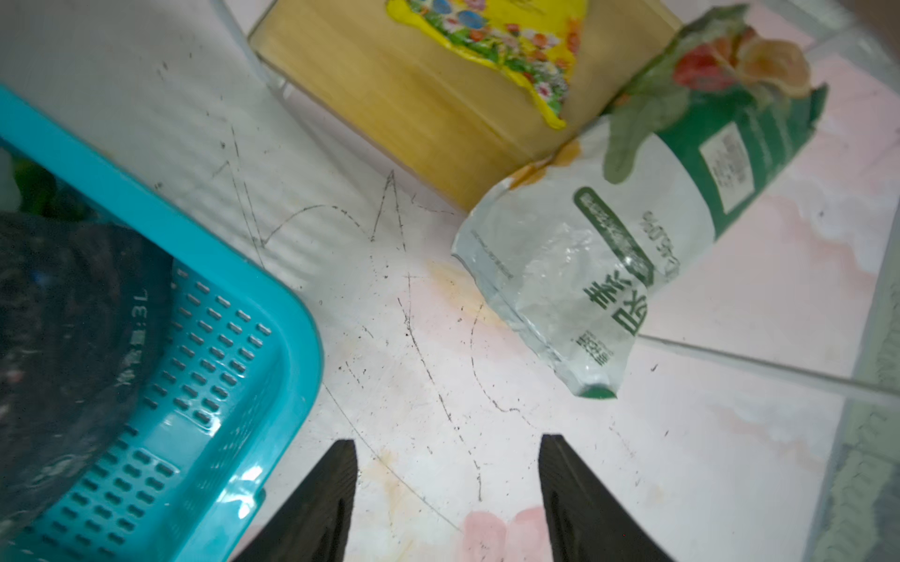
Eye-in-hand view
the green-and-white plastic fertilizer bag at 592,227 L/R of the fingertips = right
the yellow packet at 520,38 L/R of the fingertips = right
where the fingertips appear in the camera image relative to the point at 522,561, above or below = above
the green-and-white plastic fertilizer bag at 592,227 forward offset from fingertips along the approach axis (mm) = 101
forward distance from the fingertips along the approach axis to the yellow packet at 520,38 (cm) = 14.5
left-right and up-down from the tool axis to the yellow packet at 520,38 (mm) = 39 to the right and 119 up
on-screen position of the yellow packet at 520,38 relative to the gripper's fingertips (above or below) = above
